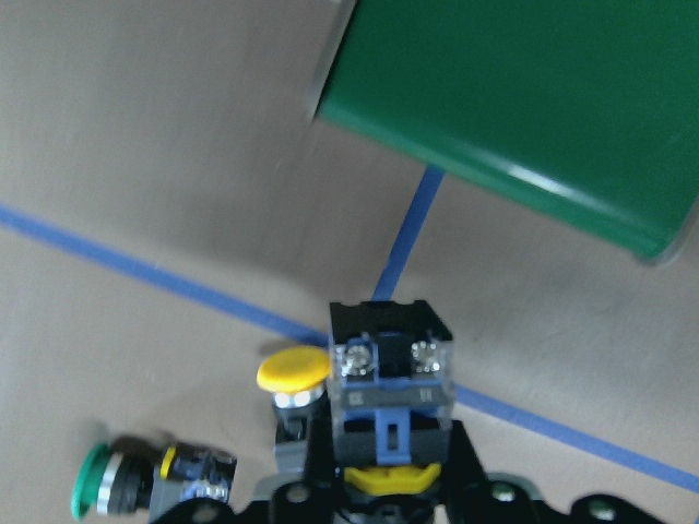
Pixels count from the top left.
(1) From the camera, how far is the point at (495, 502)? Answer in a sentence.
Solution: In this image, the depth of the point at (495, 502) is roughly 11.0 cm.
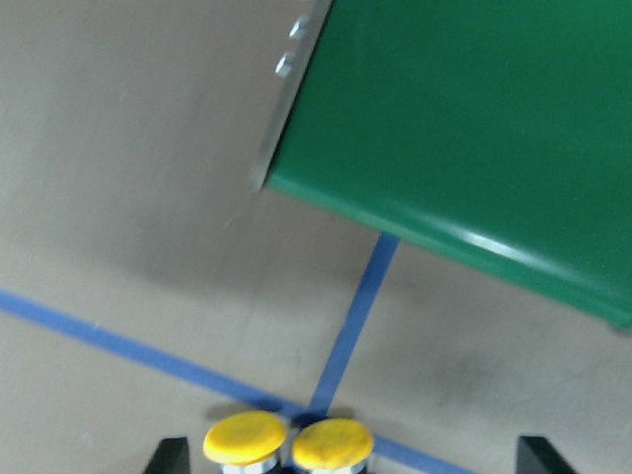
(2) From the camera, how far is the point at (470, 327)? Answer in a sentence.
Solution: In this image, the depth of the point at (470, 327) is roughly 26.4 cm.
